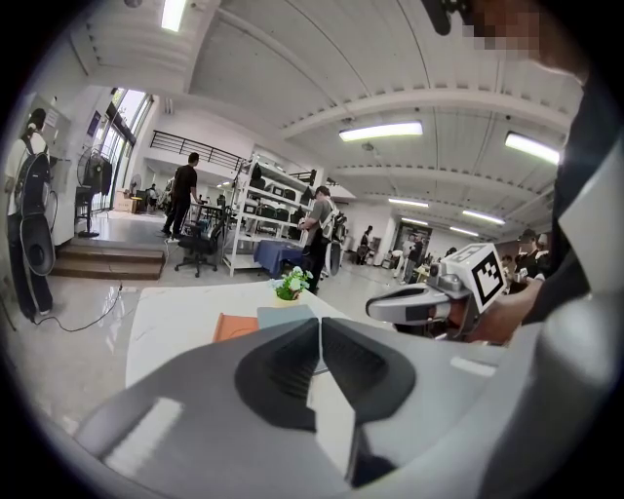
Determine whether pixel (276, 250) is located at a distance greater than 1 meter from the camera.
Yep.
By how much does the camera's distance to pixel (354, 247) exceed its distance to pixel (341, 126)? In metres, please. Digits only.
3.75
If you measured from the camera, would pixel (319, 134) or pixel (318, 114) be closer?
pixel (318, 114)
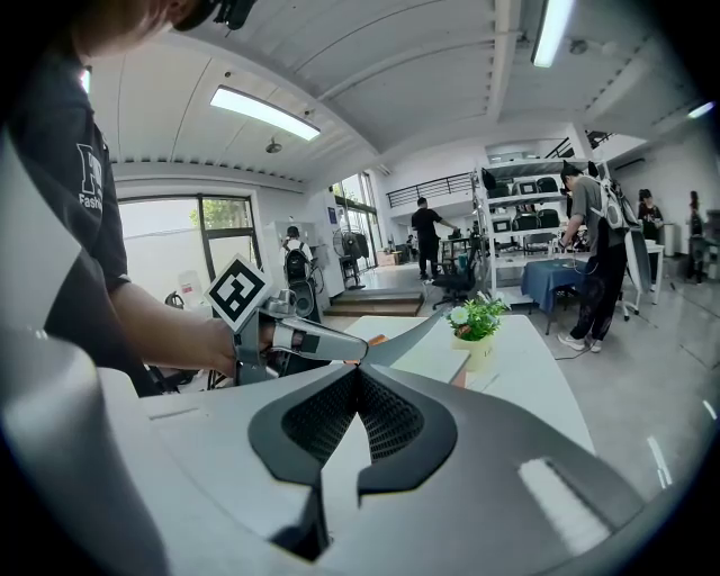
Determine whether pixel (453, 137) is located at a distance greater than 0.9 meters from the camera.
Yep.
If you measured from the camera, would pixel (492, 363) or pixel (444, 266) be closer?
pixel (492, 363)
